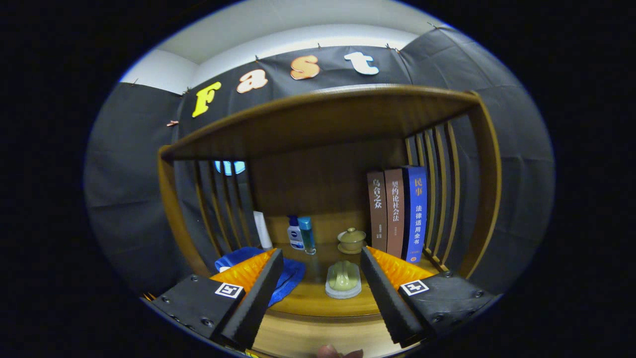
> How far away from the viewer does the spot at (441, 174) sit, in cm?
I'd say 26.8 centimetres.
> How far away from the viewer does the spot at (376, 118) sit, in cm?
I'd say 23.8 centimetres.
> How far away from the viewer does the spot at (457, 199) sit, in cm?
I'd say 22.0 centimetres.
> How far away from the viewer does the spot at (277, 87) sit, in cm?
I'd say 83.4 centimetres.
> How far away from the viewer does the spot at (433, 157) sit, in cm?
I'd say 31.1 centimetres.
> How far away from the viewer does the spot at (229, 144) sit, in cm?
I'd say 27.6 centimetres.
